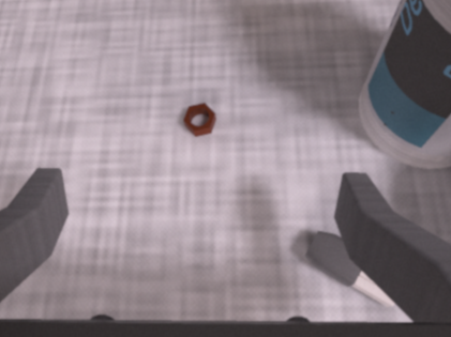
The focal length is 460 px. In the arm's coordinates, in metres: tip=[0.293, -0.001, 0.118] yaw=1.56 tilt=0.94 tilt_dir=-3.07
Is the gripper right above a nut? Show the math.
Nut: pixel (196, 111)
Going straight down, the gripper lands at: (215, 231)
Offset right in the image ≈ -0.009 m
Offset up in the image ≈ 0.054 m
Image right, in the arm's axes = (cos(yaw), sin(yaw)) = (cos(1.56), sin(1.56)) = (0.011, 1.000)
Image up, in the arm's axes = (-sin(yaw), cos(yaw)) = (-1.000, 0.011)
Move = offset right * image right + offset up * image up = -0.009 * (0.011, 1.000) + 0.054 * (-1.000, 0.011) = (-0.054, -0.008) m
Target = tip + move = (0.293, -0.001) + (-0.054, -0.008) = (0.239, -0.009) m
Length of the move = sqrt((-0.054)^2 + (-0.008)^2) = 0.055 m
Lined up (within 0.02 m)? 0.055 >= 0.02, so no
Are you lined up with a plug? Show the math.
Plug: pixel (340, 265)
Going straight down, the gripper lands at: (215, 231)
Offset right in the image ≈ 0.046 m
Offset up in the image ≈ -0.016 m
Image right, in the arm's axes = (cos(yaw), sin(yaw)) = (cos(1.56), sin(1.56)) = (0.011, 1.000)
Image up, in the arm's axes = (-sin(yaw), cos(yaw)) = (-1.000, 0.011)
Move = offset right * image right + offset up * image up = 0.046 * (0.011, 1.000) + (-0.016) * (-1.000, 0.011) = (0.017, 0.046) m
Target = tip + move = (0.293, -0.001) + (0.017, 0.046) = (0.310, 0.045) m
Length of the move = sqrt(0.017^2 + 0.046^2) = 0.049 m
Lined up (within 0.02 m)? 0.049 >= 0.02, so no
